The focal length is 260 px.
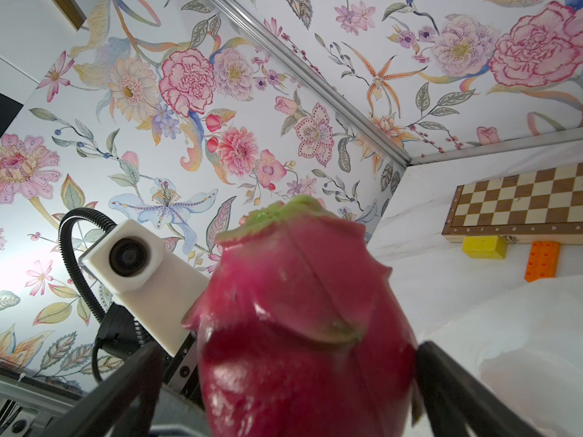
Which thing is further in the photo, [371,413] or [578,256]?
[578,256]

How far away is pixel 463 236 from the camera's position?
0.524 m

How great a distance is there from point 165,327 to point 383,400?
0.448 feet

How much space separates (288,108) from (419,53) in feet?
1.197

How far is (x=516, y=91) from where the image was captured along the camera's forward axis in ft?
1.654

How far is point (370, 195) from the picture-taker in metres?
0.891

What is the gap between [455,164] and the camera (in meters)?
0.679

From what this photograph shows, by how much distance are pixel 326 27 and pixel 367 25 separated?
106 mm

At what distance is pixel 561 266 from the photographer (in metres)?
0.399

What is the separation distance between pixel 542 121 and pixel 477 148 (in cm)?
14.8

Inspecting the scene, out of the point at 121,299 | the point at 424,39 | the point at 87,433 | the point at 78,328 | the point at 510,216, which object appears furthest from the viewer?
the point at 78,328

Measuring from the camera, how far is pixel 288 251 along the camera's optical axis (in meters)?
0.085

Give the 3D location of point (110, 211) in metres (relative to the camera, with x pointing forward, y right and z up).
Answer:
(0.650, -0.463, 0.018)

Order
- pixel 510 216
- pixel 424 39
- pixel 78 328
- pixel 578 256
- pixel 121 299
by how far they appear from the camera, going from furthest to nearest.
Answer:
pixel 78 328 > pixel 424 39 > pixel 510 216 > pixel 578 256 > pixel 121 299

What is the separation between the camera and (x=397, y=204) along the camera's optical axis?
2.617 ft

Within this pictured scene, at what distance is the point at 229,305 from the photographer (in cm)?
8.4

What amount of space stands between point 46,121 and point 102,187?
180 millimetres

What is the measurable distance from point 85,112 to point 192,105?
25.2cm

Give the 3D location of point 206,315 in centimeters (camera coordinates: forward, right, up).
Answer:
(8.8, -2.9, -3.1)

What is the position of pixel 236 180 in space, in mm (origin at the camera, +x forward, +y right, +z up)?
(745, -162, 106)

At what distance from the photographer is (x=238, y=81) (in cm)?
72.5

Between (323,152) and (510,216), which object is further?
(323,152)

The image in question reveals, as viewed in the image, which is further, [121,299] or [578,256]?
[578,256]
